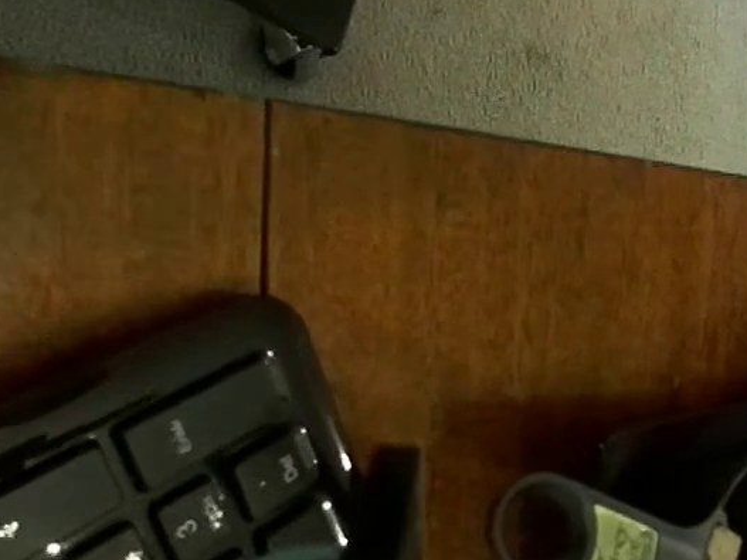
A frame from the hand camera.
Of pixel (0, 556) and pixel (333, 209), pixel (0, 556) is higher.
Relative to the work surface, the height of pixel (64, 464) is 20 mm.
